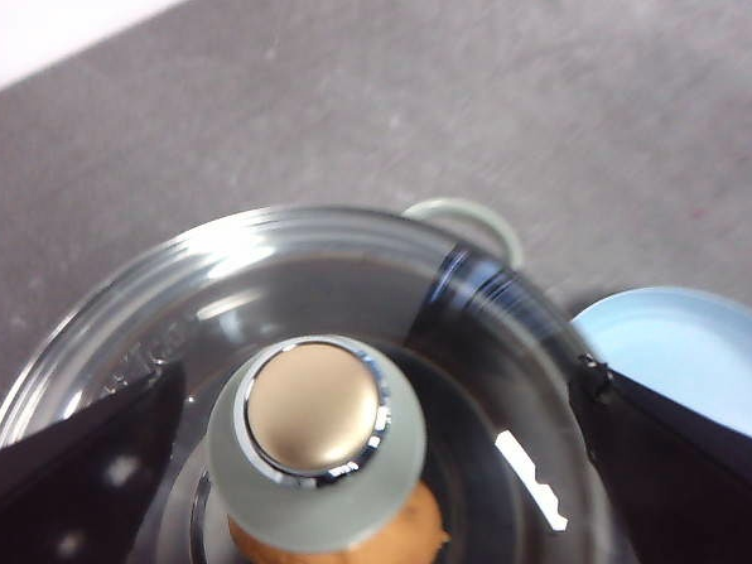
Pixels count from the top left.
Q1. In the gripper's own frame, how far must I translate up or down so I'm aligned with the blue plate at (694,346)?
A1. 12.2 centimeters down

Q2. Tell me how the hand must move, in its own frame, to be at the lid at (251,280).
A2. 6.2 centimeters left, 3.4 centimeters down, 14.2 centimeters forward

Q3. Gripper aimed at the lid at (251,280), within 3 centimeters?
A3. nope

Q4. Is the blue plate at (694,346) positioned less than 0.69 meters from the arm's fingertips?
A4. yep

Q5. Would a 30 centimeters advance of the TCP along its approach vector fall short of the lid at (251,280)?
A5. nope

